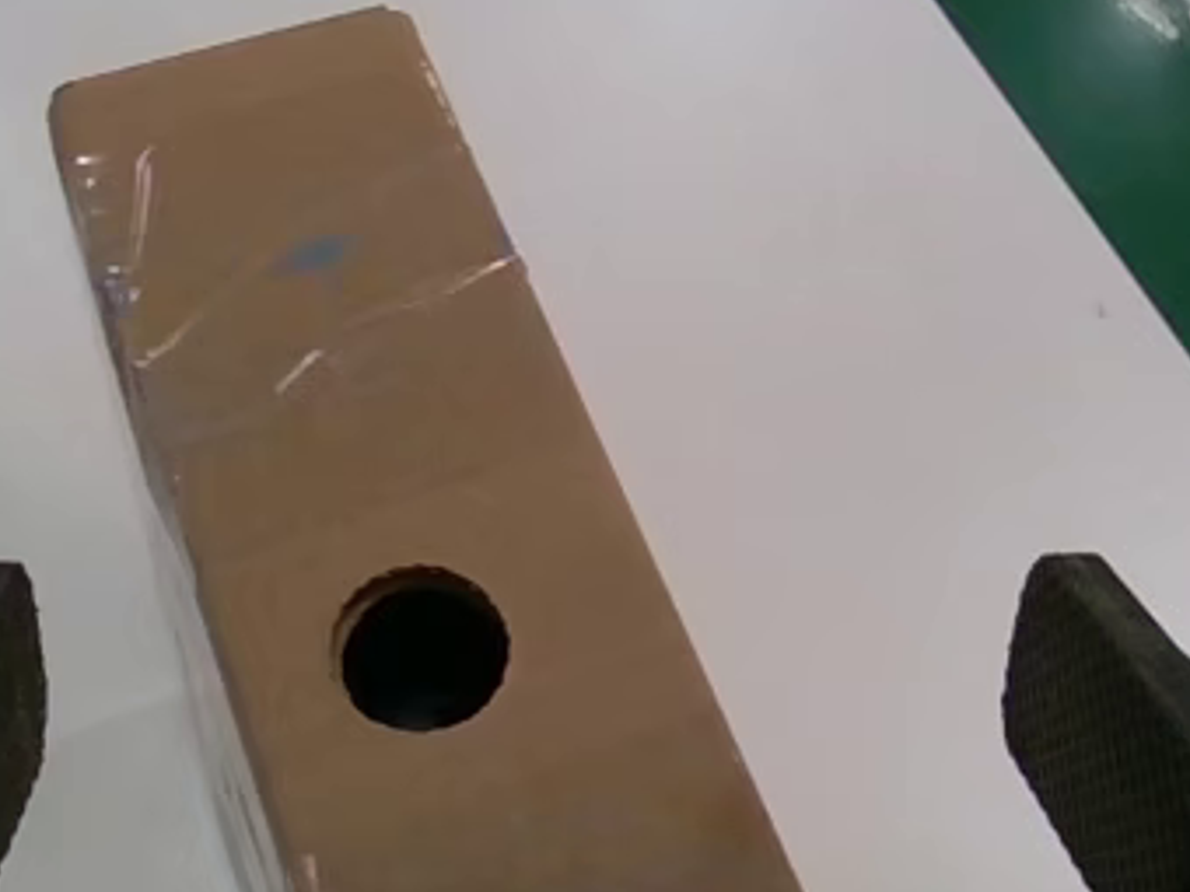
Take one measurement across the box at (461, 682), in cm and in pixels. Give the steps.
True size ≈ 5.0 cm
Edges: (231, 783), (664, 595)
Size in pixels = √((664 - 231)² + (783 - 595)²) = 472 px
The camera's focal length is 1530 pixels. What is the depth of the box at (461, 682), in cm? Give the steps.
Distance from the camera = focal length · true size / size in pixels = 1530 · 5.0 / 472 = 16.2 cm
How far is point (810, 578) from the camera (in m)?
0.429
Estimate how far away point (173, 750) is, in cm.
40.7
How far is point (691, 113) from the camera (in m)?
0.493
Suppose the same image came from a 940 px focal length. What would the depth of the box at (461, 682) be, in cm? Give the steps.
Distance from the camera = focal length · true size / size in pixels = 940 · 5.0 / 472 = 10.0 cm
